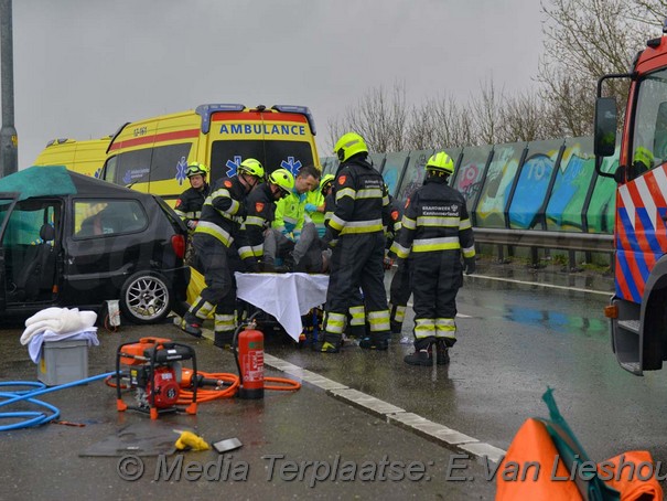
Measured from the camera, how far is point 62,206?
11.8 meters

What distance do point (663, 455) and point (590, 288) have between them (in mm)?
9727

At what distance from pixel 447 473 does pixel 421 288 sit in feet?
12.6

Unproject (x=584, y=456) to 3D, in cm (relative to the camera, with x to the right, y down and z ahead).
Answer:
(98, 80, 411)

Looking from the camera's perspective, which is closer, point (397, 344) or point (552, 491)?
point (552, 491)

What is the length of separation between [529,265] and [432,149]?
21.8ft

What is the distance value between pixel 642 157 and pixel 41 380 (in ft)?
15.7

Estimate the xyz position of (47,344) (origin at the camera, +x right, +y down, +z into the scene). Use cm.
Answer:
(-217, 72, 801)

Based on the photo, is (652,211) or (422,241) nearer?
(652,211)

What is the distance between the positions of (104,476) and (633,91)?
4493 mm

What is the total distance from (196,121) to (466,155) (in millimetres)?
10218

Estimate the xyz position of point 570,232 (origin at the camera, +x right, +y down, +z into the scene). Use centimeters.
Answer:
(415, -32, 1848)

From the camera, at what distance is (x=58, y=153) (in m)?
23.1

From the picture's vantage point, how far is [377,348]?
33.3 ft

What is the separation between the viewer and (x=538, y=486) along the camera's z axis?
4057 millimetres

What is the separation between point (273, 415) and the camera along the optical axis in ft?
23.1

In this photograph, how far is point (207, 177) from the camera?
1437 cm

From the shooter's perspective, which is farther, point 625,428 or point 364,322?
point 364,322

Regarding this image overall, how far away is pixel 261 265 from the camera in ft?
36.1

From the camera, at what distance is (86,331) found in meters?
8.25

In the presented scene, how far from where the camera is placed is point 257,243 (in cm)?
1087

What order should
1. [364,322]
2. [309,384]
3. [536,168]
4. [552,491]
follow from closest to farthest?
1. [552,491]
2. [309,384]
3. [364,322]
4. [536,168]

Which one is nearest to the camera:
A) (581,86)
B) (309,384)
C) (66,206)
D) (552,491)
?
(552,491)
